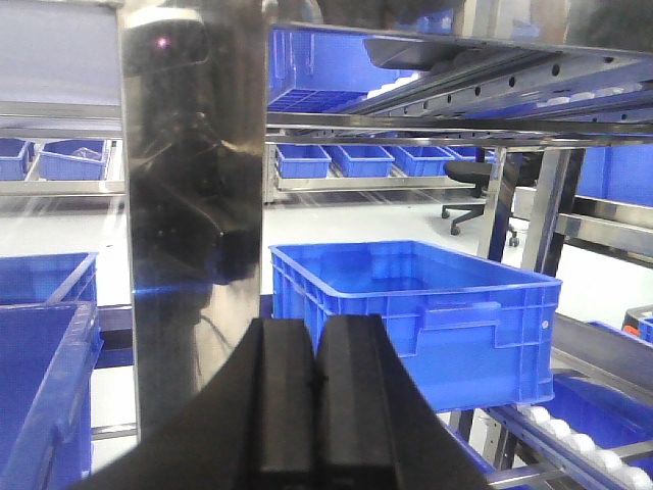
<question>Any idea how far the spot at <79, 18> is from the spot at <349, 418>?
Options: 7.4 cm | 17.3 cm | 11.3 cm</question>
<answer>17.3 cm</answer>
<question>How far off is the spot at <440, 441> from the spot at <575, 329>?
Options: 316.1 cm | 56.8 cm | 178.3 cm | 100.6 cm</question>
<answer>100.6 cm</answer>
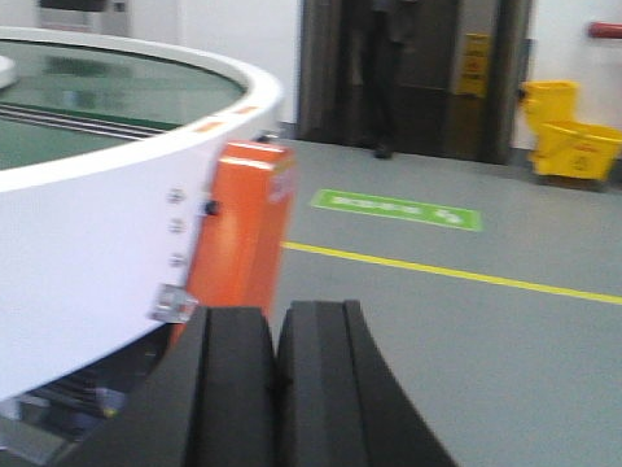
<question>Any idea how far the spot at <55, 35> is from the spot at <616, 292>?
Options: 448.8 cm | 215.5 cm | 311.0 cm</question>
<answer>215.5 cm</answer>
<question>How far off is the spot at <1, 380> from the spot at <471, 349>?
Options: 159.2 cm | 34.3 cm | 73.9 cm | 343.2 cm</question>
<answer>159.2 cm</answer>
